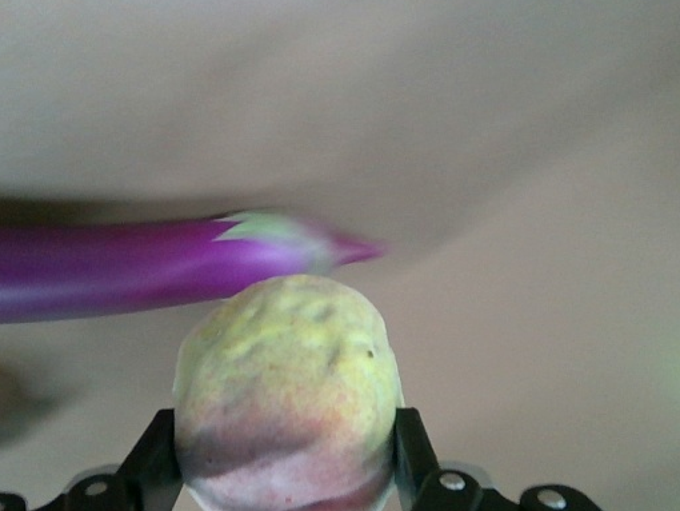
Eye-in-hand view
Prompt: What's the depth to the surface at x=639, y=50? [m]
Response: 0.236 m

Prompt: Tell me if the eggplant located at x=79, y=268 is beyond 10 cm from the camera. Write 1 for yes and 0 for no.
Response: 1

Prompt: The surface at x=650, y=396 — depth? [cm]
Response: 38.2 cm

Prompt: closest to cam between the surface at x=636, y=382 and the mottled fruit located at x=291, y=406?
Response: the mottled fruit located at x=291, y=406

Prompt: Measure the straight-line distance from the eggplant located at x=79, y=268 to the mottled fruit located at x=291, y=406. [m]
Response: 0.120 m

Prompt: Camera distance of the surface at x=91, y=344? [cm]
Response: 25.4 cm

